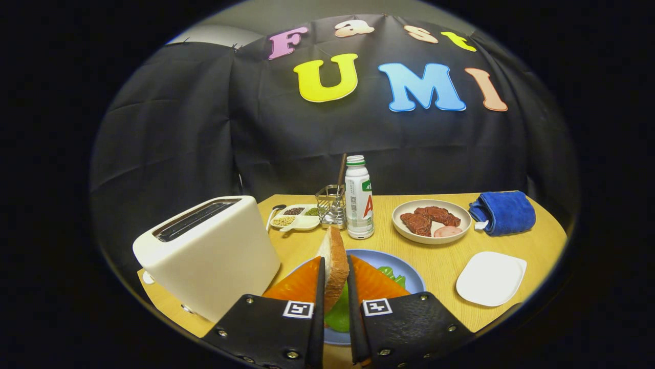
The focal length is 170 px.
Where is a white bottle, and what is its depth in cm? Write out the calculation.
Position in the image: (358, 193)
Edges: (345, 197), (371, 196)
Size in the image = sqrt((371 - 345)**2 + (197 - 196)**2) = 26 px
Real size ~ 5.5 cm
Distance from the camera = focal length * real size / size in the image = 170 * 5.5 / 26 = 36.0 cm
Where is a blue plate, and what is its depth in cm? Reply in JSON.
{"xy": [376, 258], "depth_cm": 26.6}
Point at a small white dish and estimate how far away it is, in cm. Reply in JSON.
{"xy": [408, 206], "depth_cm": 45.0}
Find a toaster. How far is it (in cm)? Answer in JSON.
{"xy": [205, 254], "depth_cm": 13.0}
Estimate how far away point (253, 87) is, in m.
0.679
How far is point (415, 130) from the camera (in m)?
0.567
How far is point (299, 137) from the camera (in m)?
0.710
